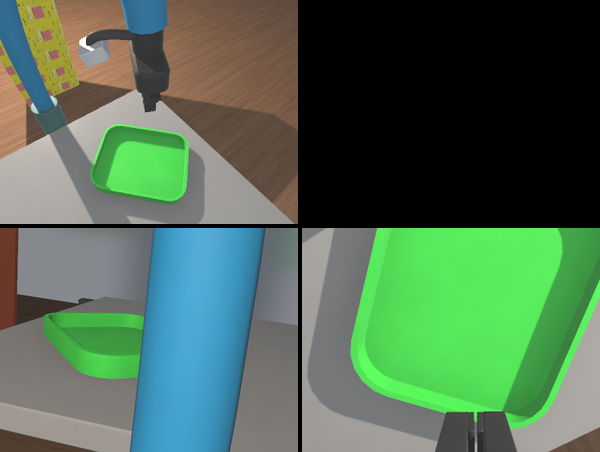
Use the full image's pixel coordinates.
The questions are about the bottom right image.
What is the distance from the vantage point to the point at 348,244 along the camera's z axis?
1.260ft

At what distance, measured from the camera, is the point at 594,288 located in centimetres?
35.8

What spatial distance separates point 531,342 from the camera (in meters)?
0.400

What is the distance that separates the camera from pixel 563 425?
1.412ft

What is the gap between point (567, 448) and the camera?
52.72 inches

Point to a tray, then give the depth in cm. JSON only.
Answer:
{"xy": [483, 296], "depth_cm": 38.8}

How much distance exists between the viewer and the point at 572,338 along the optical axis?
0.373m

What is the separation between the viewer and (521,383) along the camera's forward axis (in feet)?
1.358

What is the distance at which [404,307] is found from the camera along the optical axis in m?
0.396
